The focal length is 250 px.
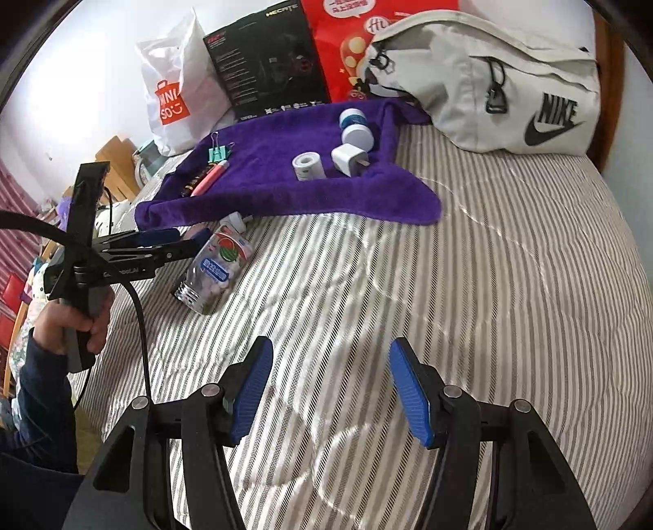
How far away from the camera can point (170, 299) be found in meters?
0.228

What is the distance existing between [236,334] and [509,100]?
356 mm

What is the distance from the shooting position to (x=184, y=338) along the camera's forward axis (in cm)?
19.6

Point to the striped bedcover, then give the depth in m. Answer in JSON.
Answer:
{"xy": [469, 285], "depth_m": 0.165}

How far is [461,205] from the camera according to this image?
0.674 ft

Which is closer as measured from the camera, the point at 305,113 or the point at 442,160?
the point at 442,160

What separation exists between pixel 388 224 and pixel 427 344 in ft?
0.352

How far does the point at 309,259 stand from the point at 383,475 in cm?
17.2

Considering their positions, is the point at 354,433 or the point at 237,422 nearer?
the point at 237,422

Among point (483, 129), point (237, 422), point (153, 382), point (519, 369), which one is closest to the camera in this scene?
point (237, 422)

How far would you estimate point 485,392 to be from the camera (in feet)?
0.408

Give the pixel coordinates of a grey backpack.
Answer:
(509, 82)

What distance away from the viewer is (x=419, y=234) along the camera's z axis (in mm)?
199

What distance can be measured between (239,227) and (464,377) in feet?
0.773

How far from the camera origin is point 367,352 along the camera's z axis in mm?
158

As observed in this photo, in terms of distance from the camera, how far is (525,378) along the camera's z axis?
119mm

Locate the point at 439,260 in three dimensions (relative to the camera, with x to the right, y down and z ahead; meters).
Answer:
(0.084, -0.013, 0.181)

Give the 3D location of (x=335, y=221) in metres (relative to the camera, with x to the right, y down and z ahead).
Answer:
(0.004, -0.052, 0.226)

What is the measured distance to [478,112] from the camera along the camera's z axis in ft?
0.630
